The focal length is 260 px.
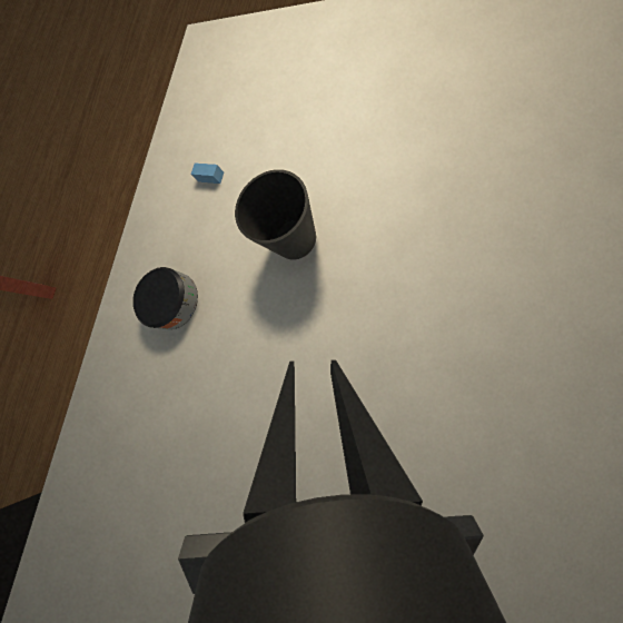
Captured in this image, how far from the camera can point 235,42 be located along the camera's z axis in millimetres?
438

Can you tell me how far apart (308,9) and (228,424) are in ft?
2.067

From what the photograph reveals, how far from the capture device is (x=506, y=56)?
31.2 centimetres

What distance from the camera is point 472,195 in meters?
0.296

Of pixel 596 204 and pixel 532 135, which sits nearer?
pixel 596 204

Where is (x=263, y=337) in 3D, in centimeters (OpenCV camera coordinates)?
(-6.3, 3.4, 33.7)

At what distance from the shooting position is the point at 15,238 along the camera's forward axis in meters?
1.604

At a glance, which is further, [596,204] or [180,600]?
[180,600]

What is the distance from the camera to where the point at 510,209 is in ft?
0.930

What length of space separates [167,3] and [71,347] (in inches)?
82.85

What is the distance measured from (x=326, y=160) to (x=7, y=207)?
96.01 inches

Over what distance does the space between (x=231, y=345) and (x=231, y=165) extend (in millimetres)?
274

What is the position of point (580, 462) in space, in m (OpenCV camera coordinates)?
(0.243, 0.136, 0.234)

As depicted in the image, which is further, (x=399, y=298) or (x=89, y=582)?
(x=89, y=582)

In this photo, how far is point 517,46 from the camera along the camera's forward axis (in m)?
0.310

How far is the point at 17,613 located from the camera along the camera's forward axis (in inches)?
14.50

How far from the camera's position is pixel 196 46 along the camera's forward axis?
46.2cm
